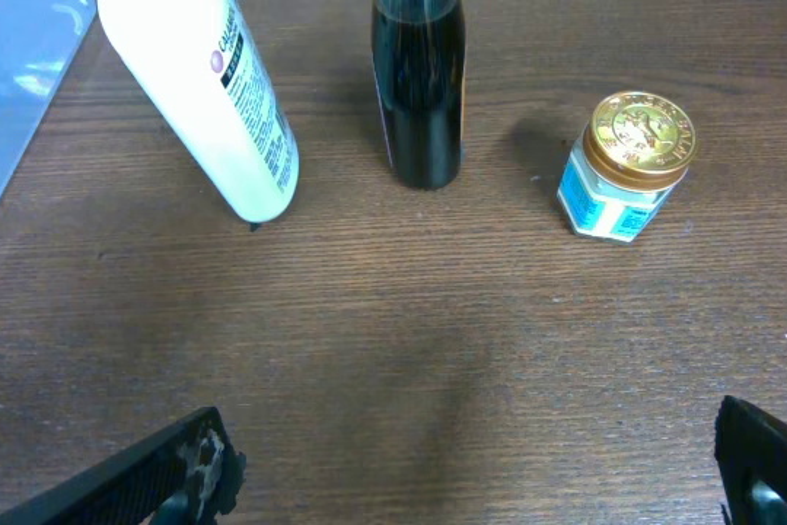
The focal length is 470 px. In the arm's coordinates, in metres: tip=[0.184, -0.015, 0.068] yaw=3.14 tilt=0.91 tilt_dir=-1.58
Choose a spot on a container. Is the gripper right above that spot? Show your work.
Container: pixel (636, 146)
Where the gripper would land: (450, 465)
Error right in the picture ≈ 0.063 m
Error up in the picture ≈ 0.098 m
Picture right, in the arm's axes = (cos(yaw), sin(yaw)) = (cos(3.14), sin(3.14)) = (-1.000, 0.002)
Picture up, in the arm's axes = (-sin(yaw), cos(yaw)) = (-0.002, -1.000)
Move = error right · picture right + error up · picture up = 0.063 · (-1.000, 0.002) + 0.098 · (-0.002, -1.000) = (-0.063, -0.098) m
Goal = tip + move = (0.184, -0.015) + (-0.063, -0.098) = (0.121, -0.113) m
Distance to move = √((-0.063)² + (-0.098)²) = 0.117 m
Lined up (within 0.02 m)? 0.117 ≥ 0.02, so no
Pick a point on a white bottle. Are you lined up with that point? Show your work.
White bottle: pixel (182, 43)
Where the gripper would land: (450, 465)
Error right in the picture ≈ -0.075 m
Error up in the picture ≈ 0.099 m
Picture right, in the arm's axes = (cos(yaw), sin(yaw)) = (cos(3.14), sin(3.14)) = (-1.000, 0.002)
Picture up, in the arm's axes = (-sin(yaw), cos(yaw)) = (-0.002, -1.000)
Move = error right · picture right + error up · picture up = -0.075 · (-1.000, 0.002) + 0.099 · (-0.002, -1.000) = (0.075, -0.099) m
Goal = tip + move = (0.184, -0.015) + (0.075, -0.099) = (0.259, -0.114) m
Distance to move = √(0.075² + (-0.099)²) = 0.124 m
Lined up (within 0.02 m)? 0.124 ≥ 0.02, so no
